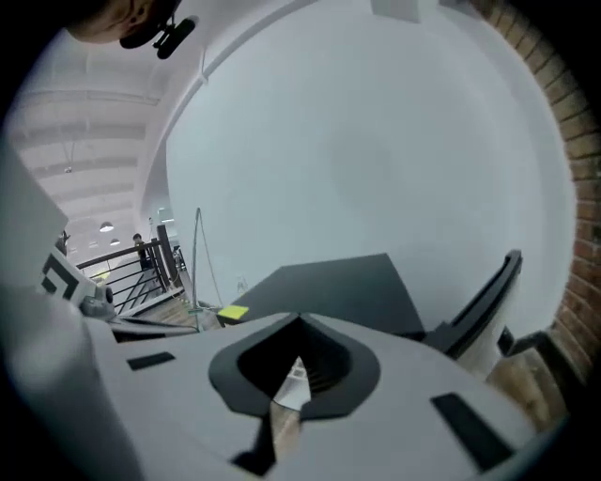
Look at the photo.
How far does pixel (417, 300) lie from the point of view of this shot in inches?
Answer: ~15.4 inches.
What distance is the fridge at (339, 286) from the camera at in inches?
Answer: ~12.4 inches.
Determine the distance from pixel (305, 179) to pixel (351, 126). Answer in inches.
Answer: ~9.8 inches.
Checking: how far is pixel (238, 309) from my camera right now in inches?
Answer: ~11.7 inches.
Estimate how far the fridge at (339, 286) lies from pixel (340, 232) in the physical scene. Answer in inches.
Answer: ~8.6 inches.
